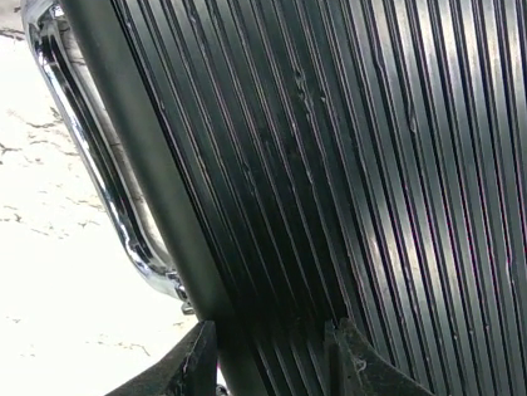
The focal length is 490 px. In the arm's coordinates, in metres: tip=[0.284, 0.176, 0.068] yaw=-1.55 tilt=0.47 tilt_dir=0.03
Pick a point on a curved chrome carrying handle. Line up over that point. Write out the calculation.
Curved chrome carrying handle: pixel (40, 10)
Going straight down, the gripper lands at: (280, 330)
Offset right in the image ≈ -0.079 m
Offset up in the image ≈ 0.093 m
Image right, in the arm's axes = (cos(yaw), sin(yaw)) = (cos(-1.55), sin(-1.55)) = (0.021, -1.000)
Image up, in the arm's axes = (-sin(yaw), cos(yaw)) = (1.000, 0.021)
Move = offset right × image right + offset up × image up = -0.079 × (0.021, -1.000) + 0.093 × (1.000, 0.021) = (0.091, 0.081) m
New position = tip + move = (0.284, 0.176) + (0.091, 0.081) = (0.375, 0.257) m
Distance to move = √(0.091² + 0.081²) = 0.122 m
Lined up before moving (within 0.02 m)? 0.122 ≥ 0.02, so no
